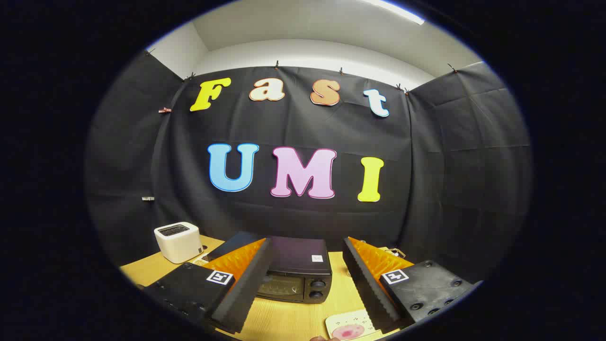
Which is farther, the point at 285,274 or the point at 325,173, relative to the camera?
the point at 325,173

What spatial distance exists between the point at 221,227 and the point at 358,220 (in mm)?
844

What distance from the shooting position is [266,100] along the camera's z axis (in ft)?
2.880

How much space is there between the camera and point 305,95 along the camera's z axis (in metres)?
0.907

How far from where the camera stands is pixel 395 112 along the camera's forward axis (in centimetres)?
98.6

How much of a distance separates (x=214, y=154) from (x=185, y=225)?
0.513 m

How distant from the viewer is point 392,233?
3.016 ft

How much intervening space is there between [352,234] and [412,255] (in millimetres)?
563

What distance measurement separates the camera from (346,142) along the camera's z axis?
35.92 inches

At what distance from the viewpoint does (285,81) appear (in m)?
0.901

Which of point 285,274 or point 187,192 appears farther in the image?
point 187,192

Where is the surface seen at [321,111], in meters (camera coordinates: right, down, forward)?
(0.088, -0.479, 0.911)

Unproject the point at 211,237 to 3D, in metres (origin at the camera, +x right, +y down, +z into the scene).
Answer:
(-0.628, 0.453, 0.794)

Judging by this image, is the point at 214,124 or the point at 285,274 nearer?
the point at 285,274

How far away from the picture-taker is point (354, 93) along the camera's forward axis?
95.5 cm

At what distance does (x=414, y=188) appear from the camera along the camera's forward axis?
3.073 ft

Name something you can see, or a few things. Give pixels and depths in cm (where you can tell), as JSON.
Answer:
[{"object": "white toaster", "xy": [177, 241]}, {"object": "toaster oven", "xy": [296, 267], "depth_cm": 31.9}, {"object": "wooden table", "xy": [289, 319]}]

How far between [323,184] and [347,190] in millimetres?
154
